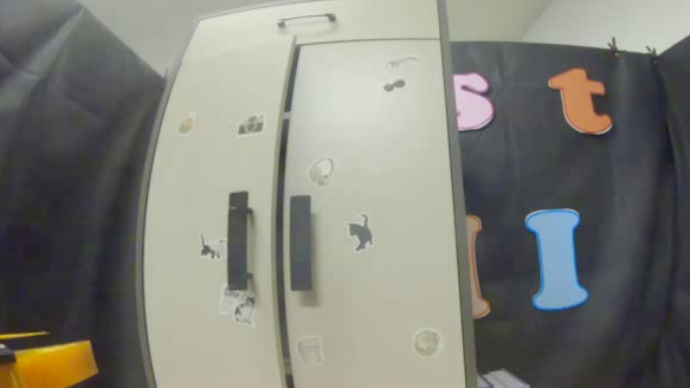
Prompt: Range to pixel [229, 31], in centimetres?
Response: 70.8 cm.

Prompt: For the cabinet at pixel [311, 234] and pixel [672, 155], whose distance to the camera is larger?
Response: Pixel [672, 155].

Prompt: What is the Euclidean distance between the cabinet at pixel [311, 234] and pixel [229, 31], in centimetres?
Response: 53.0 cm.

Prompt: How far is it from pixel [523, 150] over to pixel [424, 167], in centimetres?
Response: 60.2 cm.

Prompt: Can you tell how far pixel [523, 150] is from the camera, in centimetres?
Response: 99.8 cm.

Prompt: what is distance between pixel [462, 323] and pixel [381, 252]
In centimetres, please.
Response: 15.9 cm.

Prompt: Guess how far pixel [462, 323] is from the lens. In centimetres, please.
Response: 47.4 cm.

